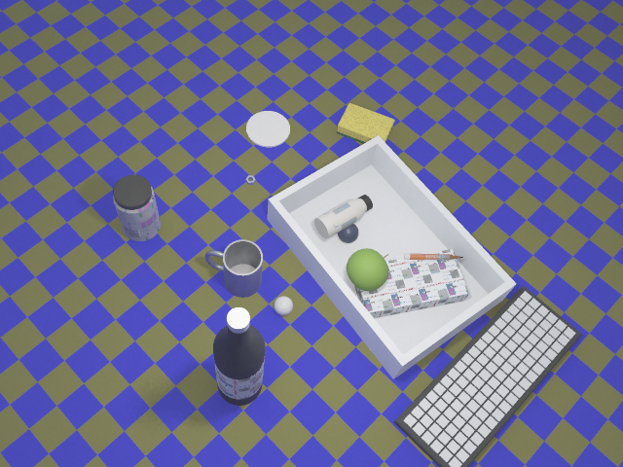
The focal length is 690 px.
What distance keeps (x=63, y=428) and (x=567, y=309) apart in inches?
35.59

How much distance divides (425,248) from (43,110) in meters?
0.824

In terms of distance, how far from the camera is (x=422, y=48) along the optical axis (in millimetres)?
1558

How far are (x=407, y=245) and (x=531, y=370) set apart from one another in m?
0.308

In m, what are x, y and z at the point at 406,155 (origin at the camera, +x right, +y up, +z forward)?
(0.193, 0.160, 1.413)

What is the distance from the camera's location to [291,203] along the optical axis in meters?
1.293

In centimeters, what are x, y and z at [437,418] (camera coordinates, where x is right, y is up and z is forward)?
(20.8, -30.6, 114.5)

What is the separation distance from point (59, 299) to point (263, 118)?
1.790ft

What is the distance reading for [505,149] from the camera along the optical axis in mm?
1441

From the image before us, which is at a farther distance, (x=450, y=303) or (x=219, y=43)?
(x=219, y=43)

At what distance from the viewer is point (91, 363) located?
3.774ft

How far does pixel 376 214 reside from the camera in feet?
4.383

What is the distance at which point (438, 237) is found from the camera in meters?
1.319

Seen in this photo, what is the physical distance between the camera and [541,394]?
1.196m

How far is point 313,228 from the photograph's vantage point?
1.310 metres

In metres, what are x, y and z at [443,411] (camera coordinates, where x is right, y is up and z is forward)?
(0.219, -0.295, 1.152)

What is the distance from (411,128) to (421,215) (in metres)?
0.217

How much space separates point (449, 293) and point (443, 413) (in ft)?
0.692

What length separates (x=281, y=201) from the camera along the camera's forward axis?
125.8cm
